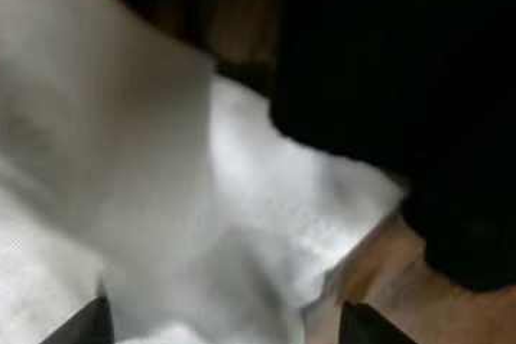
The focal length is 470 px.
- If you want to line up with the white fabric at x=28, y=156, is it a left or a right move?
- left
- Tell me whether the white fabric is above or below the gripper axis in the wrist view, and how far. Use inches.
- up: 1.5 inches
